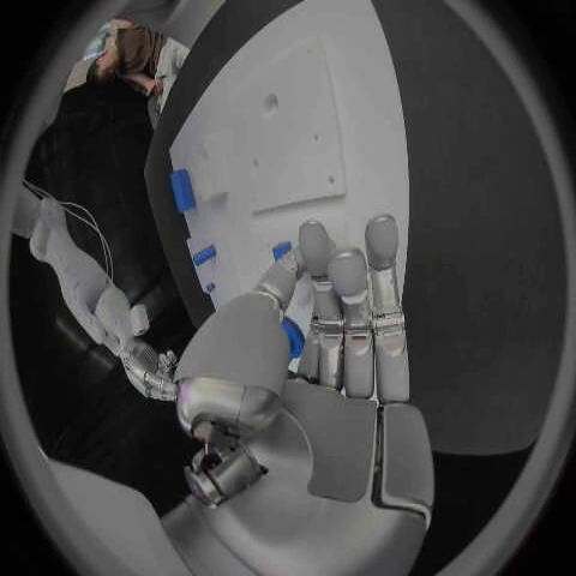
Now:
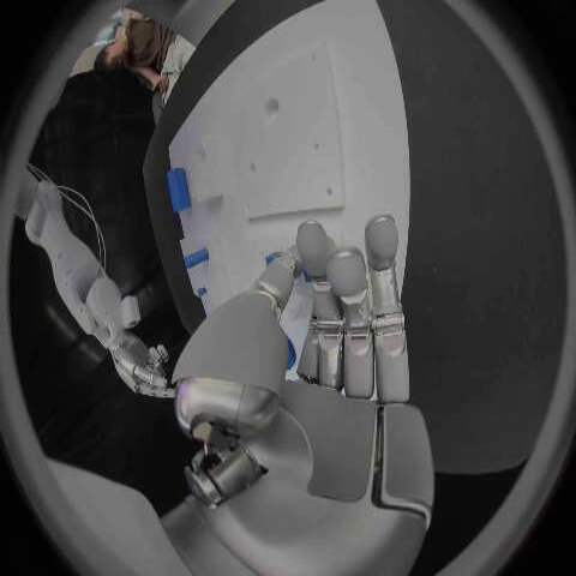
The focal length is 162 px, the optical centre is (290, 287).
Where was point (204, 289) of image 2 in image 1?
[213, 285]
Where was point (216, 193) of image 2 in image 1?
[220, 191]
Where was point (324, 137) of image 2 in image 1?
[323, 128]
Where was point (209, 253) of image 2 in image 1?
[216, 250]
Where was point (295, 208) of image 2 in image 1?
[299, 199]
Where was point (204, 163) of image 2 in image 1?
[207, 163]
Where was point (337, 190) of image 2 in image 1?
[339, 178]
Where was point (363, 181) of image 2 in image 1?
[363, 169]
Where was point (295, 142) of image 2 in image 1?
[295, 135]
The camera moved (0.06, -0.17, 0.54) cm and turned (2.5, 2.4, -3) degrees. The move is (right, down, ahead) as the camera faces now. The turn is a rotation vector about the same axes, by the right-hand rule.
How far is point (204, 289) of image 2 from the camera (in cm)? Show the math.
Same point in image 1: (213, 285)
Lens distortion: too large to triangulate
Depth ≈ 28.1 cm
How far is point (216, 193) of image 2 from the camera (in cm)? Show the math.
Same point in image 1: (220, 191)
Lens distortion: too large to triangulate
Depth ≈ 18.4 cm
